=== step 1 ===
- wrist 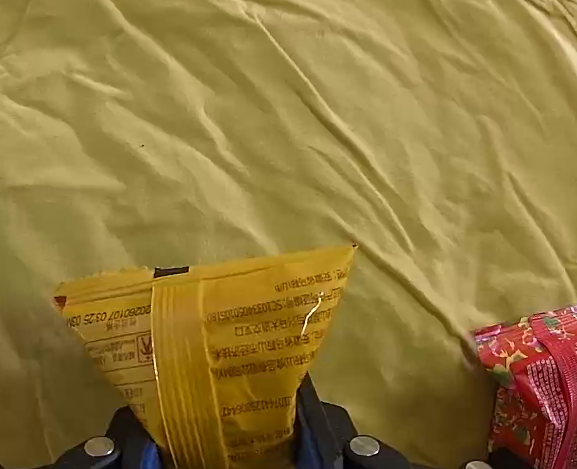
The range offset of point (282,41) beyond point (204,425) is 6.2 centimetres.
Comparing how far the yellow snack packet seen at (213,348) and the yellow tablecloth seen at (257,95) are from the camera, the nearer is the yellow snack packet.
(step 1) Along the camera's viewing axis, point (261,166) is 12.9 centimetres out.
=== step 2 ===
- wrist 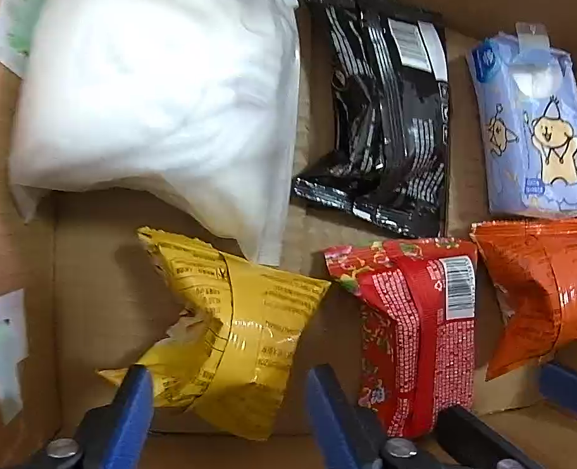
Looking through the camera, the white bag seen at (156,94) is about 10.7 centimetres away.
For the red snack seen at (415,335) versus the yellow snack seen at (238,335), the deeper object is the red snack.
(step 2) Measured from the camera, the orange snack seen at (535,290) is 15.7 centimetres away.
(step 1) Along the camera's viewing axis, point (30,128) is 11.3 centimetres out.
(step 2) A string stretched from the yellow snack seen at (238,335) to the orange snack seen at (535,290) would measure 14.0 centimetres.
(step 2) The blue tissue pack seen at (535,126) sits 16.8 centimetres from the camera.
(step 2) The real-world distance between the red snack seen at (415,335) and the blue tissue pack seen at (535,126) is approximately 12.6 centimetres.
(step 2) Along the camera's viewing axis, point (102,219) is 15.4 centimetres out.
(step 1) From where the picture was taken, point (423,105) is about 14.7 centimetres away.
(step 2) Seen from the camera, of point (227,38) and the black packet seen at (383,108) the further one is the black packet seen at (383,108).
